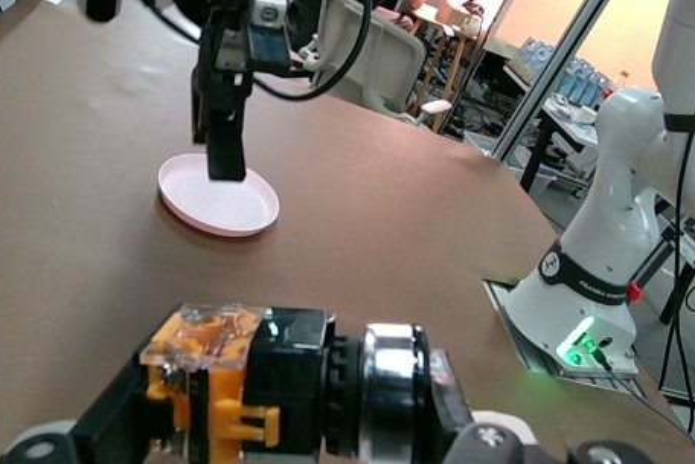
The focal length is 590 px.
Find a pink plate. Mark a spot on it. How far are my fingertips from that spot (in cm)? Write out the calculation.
Where the fingertips would meet: at (287, 376), depth ≈ 16.4 cm
Pink plate: at (223, 208), depth ≈ 87.6 cm
Forward = object depth - fingertip depth = 87.6 - 16.4 = 71.2 cm
Right of the fingertips ≈ -14.0 cm
Down from the fingertips ≈ 1.9 cm
Distance = √(forward² + right² + down²) = √(71.2² + (-14.0)² + 1.9²) = 72.6 cm
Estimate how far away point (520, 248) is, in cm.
120.3
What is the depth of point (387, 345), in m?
0.137
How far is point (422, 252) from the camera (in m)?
1.033
